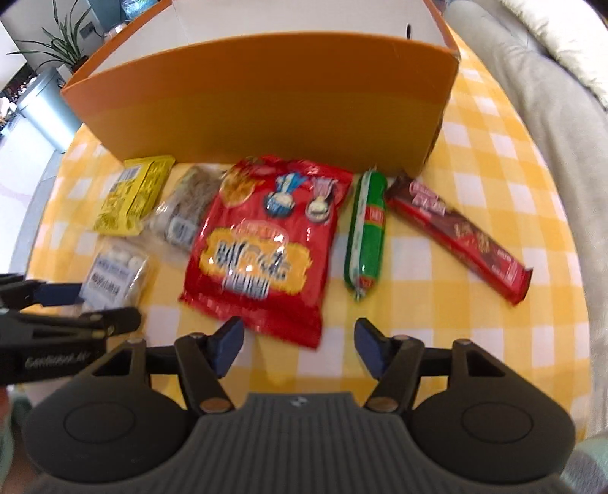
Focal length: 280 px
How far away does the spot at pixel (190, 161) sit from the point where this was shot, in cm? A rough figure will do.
23 centimetres

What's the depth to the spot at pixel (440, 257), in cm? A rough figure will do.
18 centimetres

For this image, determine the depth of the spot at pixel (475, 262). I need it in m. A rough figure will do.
0.16 metres

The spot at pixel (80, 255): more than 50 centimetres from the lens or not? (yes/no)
No

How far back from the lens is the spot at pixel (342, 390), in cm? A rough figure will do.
16 centimetres

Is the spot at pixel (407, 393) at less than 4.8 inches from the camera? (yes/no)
Yes

